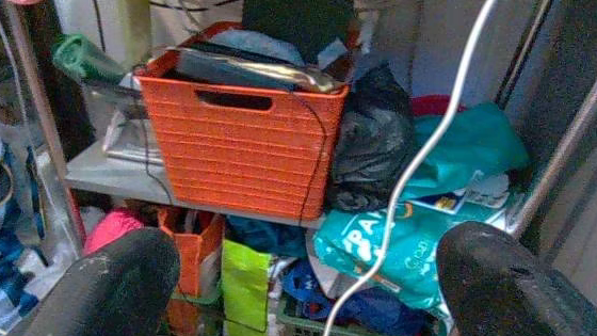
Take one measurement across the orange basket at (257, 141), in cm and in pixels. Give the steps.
Physical span ≈ 26.5 cm
Opposite edges: (151, 120), (331, 157)
Span in the image = √((331 − 151)² + (157 − 120)²) = 184 px
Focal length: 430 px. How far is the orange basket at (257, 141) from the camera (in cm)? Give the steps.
Depth = focal length × physical span / span in the image = 430 × 26.5 / 184 = 61.9 cm
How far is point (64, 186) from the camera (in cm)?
80.8
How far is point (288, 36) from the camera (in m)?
0.767
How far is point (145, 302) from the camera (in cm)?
8.3
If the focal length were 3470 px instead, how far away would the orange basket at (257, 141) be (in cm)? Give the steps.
Depth = focal length × physical span / span in the image = 3470 × 26.5 / 184 = 499.8 cm
